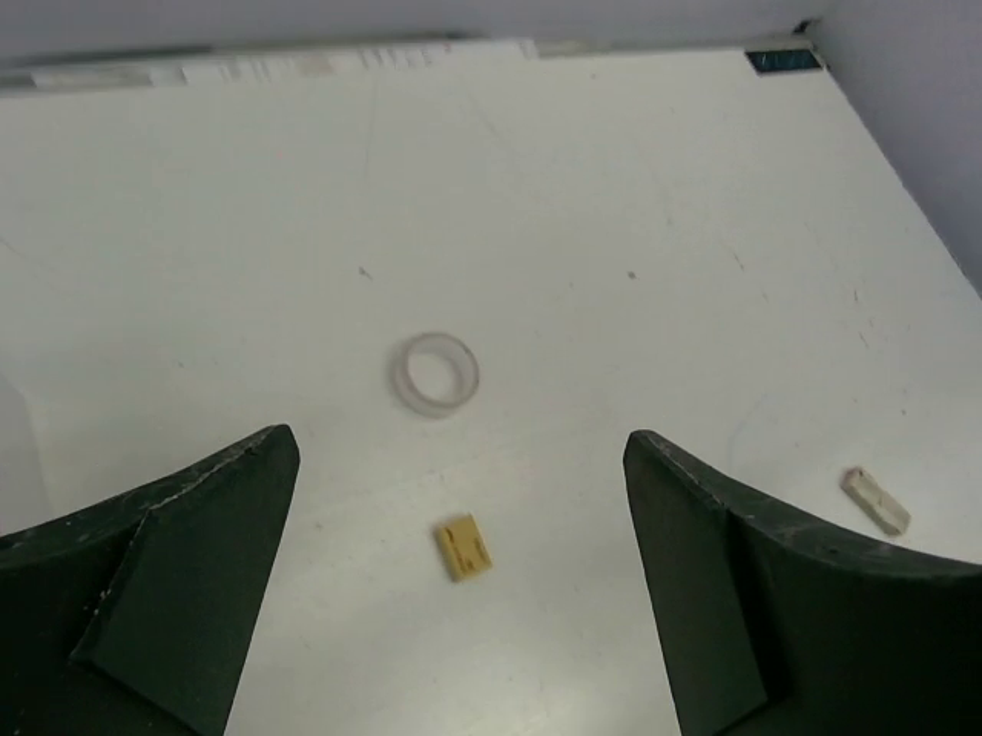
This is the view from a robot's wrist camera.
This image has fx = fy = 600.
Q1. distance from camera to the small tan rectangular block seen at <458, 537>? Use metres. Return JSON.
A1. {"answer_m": 0.341}

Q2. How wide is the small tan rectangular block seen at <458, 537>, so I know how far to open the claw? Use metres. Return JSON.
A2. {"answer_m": 0.024}

